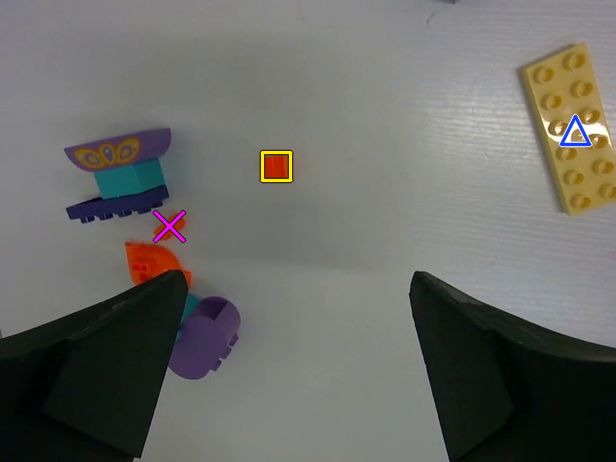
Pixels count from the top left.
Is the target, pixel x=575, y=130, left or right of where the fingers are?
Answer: right
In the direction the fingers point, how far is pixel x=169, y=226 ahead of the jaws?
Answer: 0.104 m
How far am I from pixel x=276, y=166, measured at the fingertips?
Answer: 0.127 m
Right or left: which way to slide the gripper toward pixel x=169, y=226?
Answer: left
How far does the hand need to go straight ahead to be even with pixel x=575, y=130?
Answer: 0.104 m
